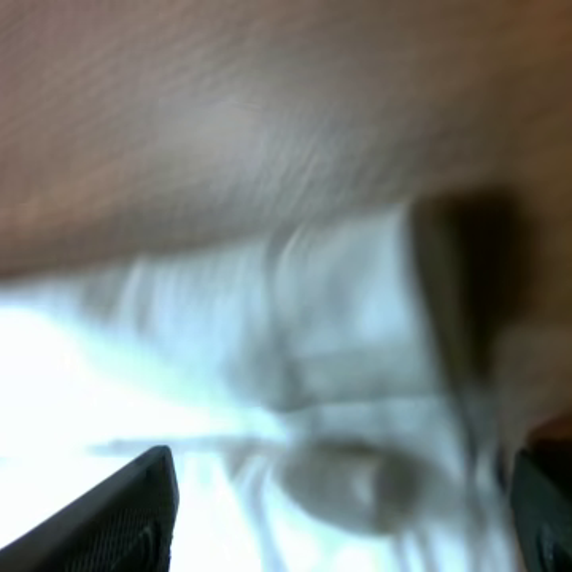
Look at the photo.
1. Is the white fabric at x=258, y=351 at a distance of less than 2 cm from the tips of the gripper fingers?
No.
